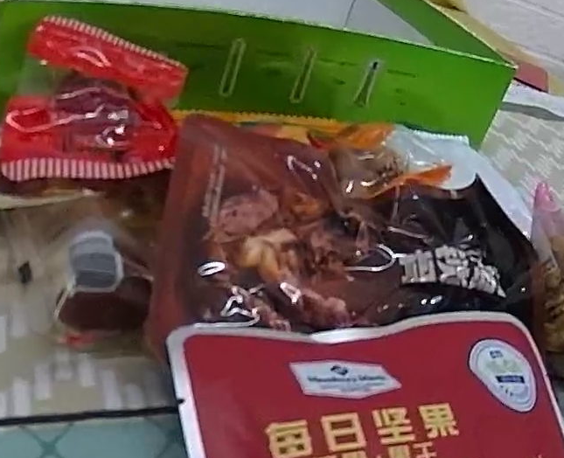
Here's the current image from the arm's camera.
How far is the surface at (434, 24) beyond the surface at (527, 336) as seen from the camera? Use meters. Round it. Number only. 0.21
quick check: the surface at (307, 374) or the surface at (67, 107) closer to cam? surface at (307, 374)
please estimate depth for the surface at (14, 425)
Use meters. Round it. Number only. 0.17
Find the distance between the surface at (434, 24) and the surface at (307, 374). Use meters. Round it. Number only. 0.33
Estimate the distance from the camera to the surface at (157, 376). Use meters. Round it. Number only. 0.19
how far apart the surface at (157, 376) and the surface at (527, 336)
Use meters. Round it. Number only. 0.13
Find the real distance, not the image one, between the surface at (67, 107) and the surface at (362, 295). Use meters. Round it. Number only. 0.13
